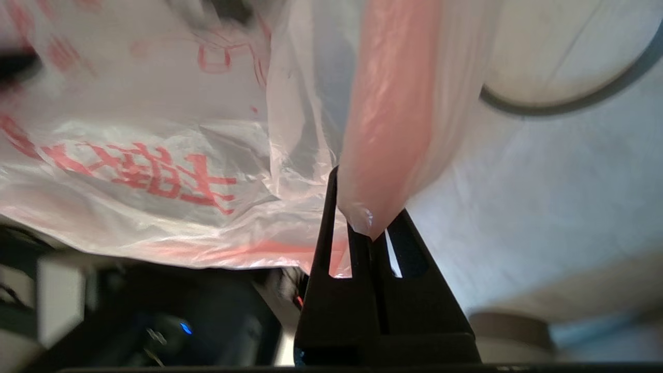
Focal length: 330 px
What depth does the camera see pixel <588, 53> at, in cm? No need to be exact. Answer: In camera coordinates, pixel <588, 53> has a depth of 47 centimeters.
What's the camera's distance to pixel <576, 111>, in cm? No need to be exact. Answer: Pixel <576, 111> is at a depth of 52 centimeters.
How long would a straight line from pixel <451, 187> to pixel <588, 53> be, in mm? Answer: The distance from pixel <451, 187> to pixel <588, 53> is 344 millimeters.
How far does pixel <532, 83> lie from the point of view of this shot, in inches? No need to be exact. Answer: The camera sees pixel <532, 83> at a depth of 20 inches.
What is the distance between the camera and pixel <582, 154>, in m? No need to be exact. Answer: Pixel <582, 154> appears at a camera distance of 0.59 meters.
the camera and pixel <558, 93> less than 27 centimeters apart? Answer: No.
